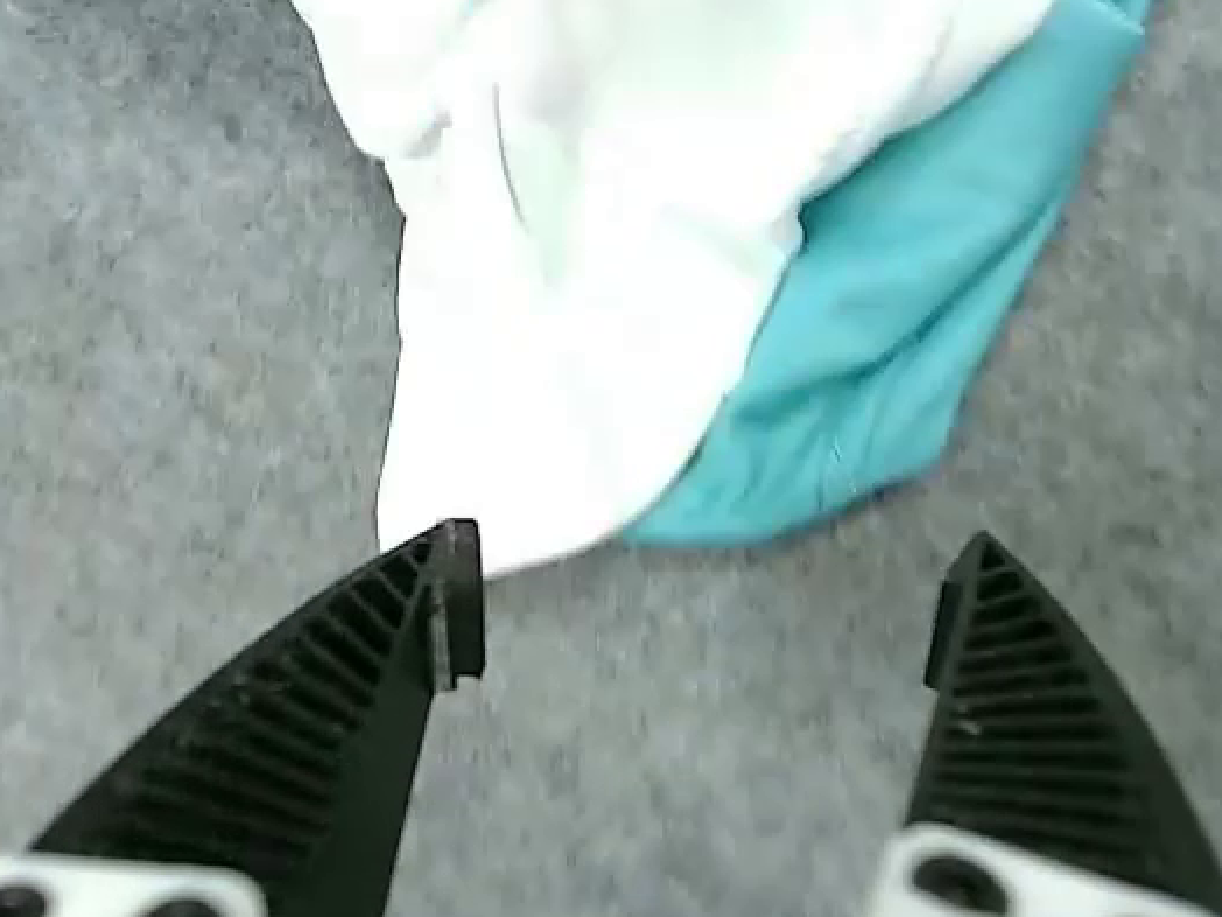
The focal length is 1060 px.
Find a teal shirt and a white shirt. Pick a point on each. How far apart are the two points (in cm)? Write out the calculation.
Teal shirt: pixel (922, 320), depth ~ 21.3 cm
White shirt: pixel (572, 110), depth ~ 21.4 cm
Gap across the image ~ 8.2 cm
Depth gap = 21.4 - 21.3 = 0.1 cm
Total distance = sqrt(gap across the image**2 + depth gap**2) = sqrt(8.2**2 + 0.1**2) = 8.2 cm
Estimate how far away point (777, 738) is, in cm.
23.0
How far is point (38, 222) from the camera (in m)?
0.238
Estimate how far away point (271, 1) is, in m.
0.234
